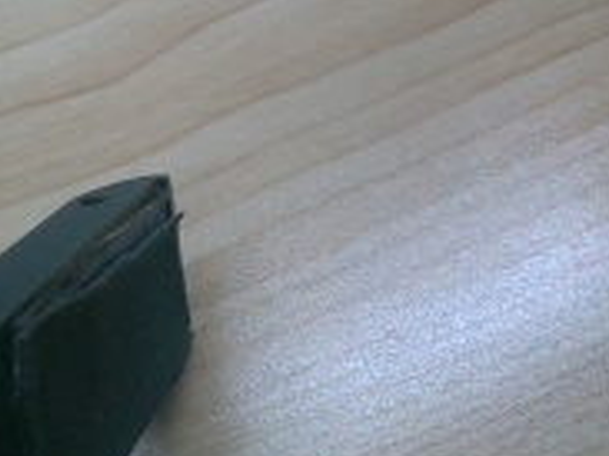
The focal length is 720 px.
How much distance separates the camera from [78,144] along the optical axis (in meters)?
0.118

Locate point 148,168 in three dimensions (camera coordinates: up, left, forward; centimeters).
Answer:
(0.9, 2.3, 11.5)

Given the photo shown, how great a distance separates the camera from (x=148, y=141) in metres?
0.117

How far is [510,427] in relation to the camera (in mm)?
91

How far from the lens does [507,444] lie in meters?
0.090

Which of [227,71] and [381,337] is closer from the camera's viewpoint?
[381,337]

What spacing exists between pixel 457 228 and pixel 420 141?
0.051 ft

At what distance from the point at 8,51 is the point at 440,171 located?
73 mm

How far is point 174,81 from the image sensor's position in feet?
0.396

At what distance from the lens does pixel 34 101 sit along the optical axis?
0.402 feet

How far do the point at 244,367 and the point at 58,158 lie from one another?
45 mm

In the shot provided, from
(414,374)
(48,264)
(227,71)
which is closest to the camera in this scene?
(48,264)

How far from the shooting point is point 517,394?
9.2cm

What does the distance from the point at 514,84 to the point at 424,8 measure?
2.1 cm

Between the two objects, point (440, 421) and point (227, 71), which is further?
point (227, 71)

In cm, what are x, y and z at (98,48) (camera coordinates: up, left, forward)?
(2.9, 3.3, 12.5)

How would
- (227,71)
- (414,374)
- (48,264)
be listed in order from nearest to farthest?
(48,264), (414,374), (227,71)

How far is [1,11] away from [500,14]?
0.273 ft

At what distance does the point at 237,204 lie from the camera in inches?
4.33

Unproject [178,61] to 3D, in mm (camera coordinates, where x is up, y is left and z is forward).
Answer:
(27, 20, 122)

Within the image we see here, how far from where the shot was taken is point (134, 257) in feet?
0.268

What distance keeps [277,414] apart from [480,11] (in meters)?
0.073

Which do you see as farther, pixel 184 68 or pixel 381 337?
pixel 184 68
